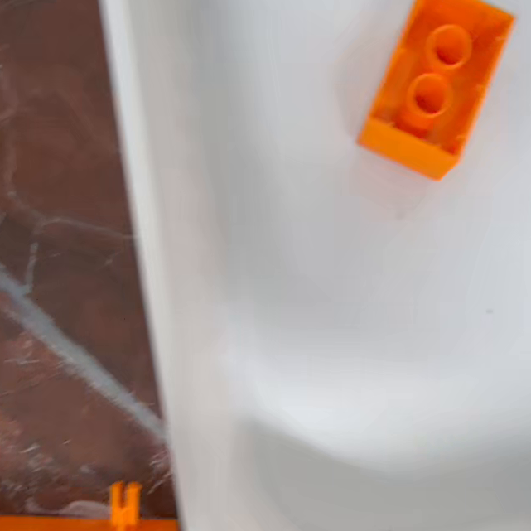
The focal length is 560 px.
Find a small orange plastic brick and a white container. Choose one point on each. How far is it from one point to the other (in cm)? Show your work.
Small orange plastic brick: at (456, 31), depth ~ 17.5 cm
White container: at (511, 391), depth ~ 19.5 cm
Difference across the image ~ 11.0 cm
Depth difference = 19.5 - 17.5 = 2.0 cm
Total distance = sqrt(difference across the image**2 + depth difference**2) = sqrt(11.0**2 + 2.0**2) = 11.2 cm
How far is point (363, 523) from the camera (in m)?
0.195
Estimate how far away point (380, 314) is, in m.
0.196
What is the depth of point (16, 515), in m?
0.200
